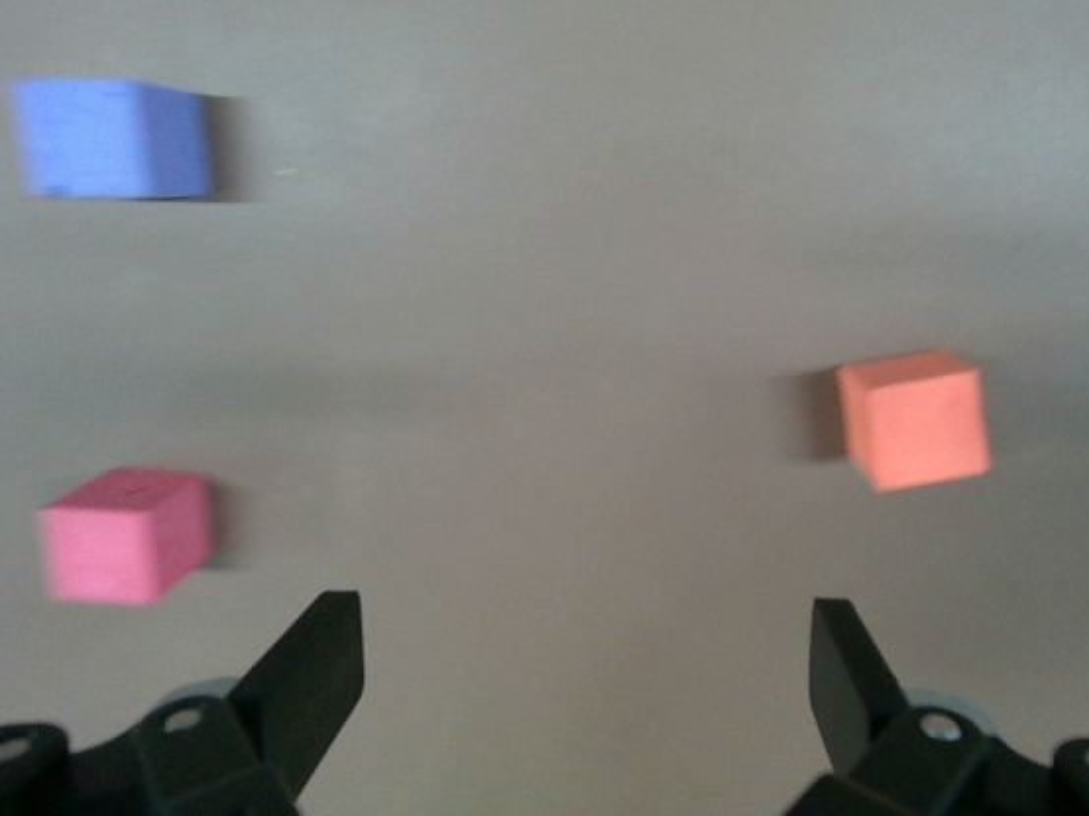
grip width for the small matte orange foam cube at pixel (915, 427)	3.1in.
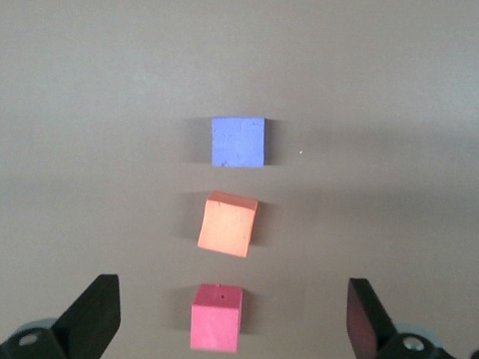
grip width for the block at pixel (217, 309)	2.4in.
